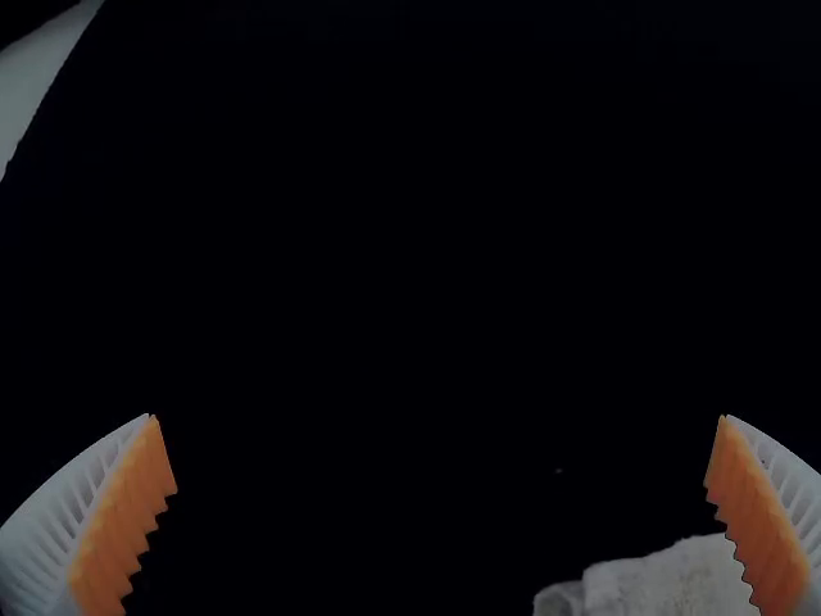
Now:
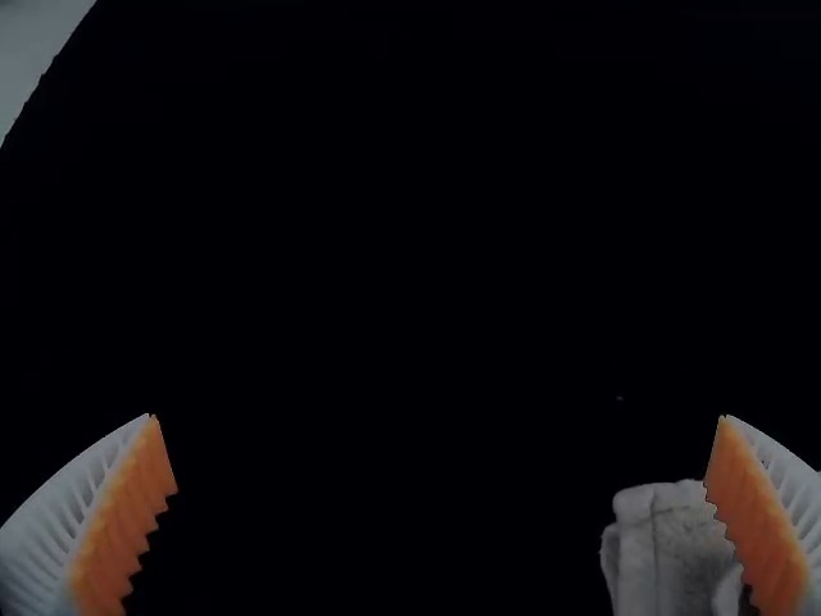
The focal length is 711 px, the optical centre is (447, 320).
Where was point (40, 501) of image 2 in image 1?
on the gripper
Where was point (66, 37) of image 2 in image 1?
[28, 119]
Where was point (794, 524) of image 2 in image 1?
on the gripper
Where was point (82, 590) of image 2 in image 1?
on the gripper
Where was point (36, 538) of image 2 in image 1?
on the gripper
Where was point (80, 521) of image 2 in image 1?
on the gripper
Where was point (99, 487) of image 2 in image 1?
on the gripper
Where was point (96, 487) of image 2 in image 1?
on the gripper
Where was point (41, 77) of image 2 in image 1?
[7, 165]
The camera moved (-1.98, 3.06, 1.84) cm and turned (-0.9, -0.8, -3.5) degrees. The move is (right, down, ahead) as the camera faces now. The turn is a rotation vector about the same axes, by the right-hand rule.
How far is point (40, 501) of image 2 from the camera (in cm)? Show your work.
Same point in image 1: it moves with the camera, so can't triangulate
Depth by eye ~ 9.0 cm
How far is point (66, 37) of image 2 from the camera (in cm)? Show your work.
Same point in image 1: (28, 119)
Lens distortion: too large to triangulate
Depth by eye ~ 41.0 cm
